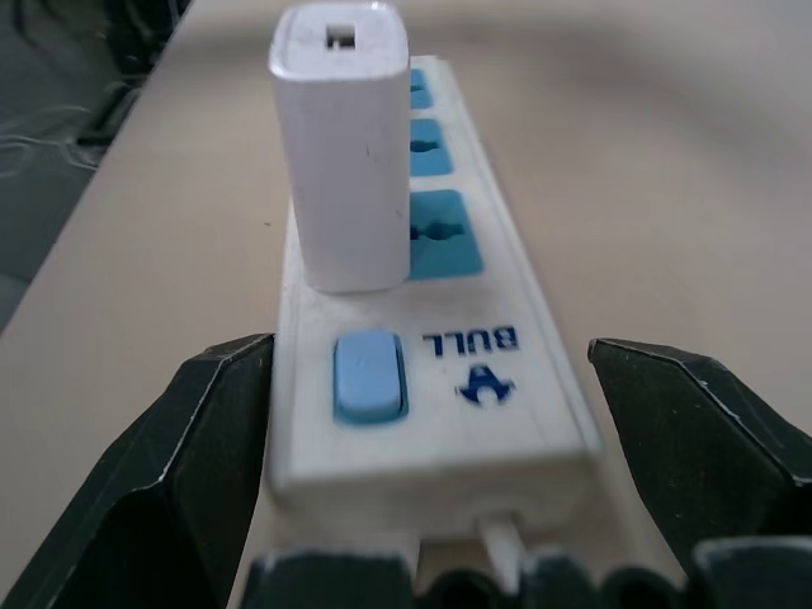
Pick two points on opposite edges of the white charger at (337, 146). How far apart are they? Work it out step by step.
Physical span ≈ 2.3 cm
Edge pixels: (284, 150), (408, 143)
Span in the image = √((408 − 284)² + (150 − 143)²) = 124 px
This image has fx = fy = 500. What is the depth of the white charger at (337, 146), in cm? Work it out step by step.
Distance from the camera = focal length × physical span / span in the image = 500 × 2.3 / 124 = 9.3 cm
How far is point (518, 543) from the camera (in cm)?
8.9
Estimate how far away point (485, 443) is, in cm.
8.5
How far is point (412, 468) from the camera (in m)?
0.084
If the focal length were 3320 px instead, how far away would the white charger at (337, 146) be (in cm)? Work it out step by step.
Distance from the camera = focal length × physical span / span in the image = 3320 × 2.3 / 124 = 61.6 cm
